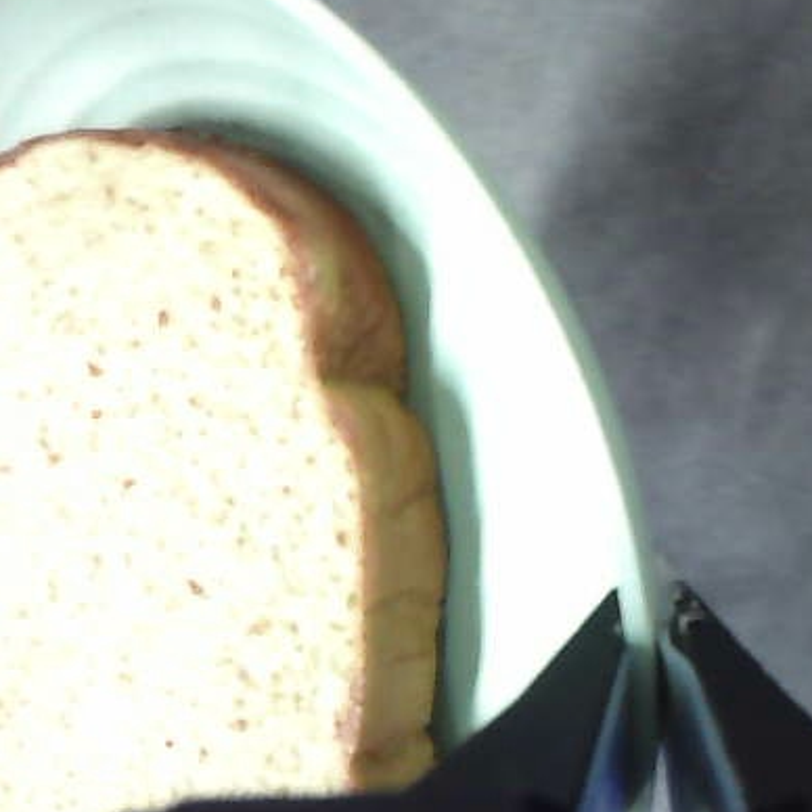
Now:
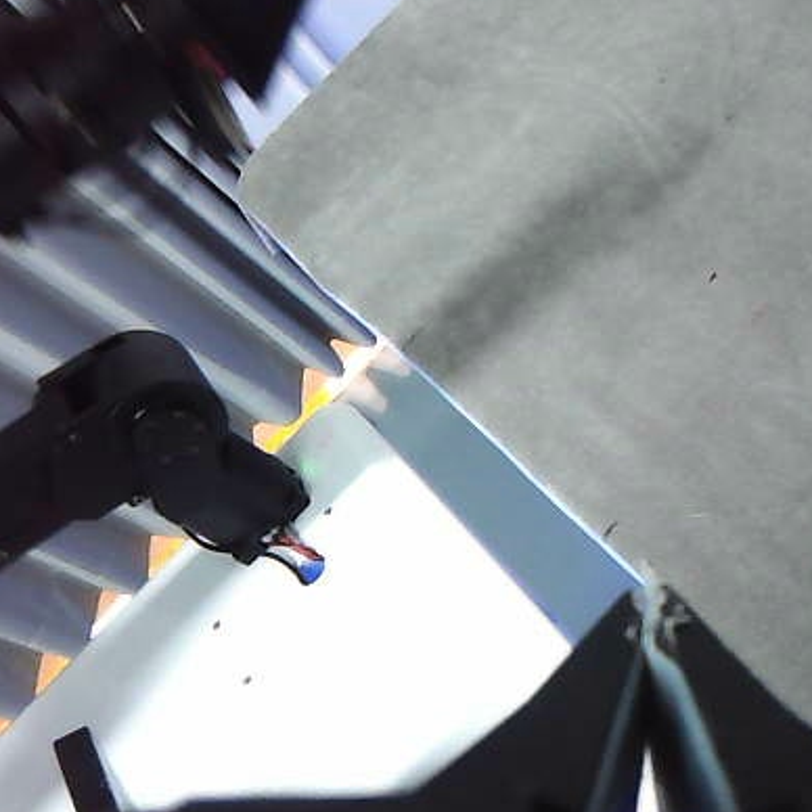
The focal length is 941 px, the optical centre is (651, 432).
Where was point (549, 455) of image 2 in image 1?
hidden
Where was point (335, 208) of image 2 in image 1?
out of view
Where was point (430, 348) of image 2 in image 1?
hidden
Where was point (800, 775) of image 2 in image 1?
on the gripper
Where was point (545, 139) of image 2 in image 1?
hidden
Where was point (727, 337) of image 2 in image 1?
hidden
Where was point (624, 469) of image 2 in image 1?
hidden
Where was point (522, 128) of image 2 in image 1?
hidden
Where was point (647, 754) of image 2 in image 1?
on the gripper
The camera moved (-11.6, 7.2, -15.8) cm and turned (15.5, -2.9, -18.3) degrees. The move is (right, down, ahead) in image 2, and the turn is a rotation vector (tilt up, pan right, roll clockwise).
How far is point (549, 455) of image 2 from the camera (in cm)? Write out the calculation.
In image 1: hidden, so can't triangulate
Estimated depth ≈ 51.5 cm
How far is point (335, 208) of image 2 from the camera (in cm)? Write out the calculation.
In image 1: out of view, so can't triangulate
Estimated depth ≈ 70.8 cm
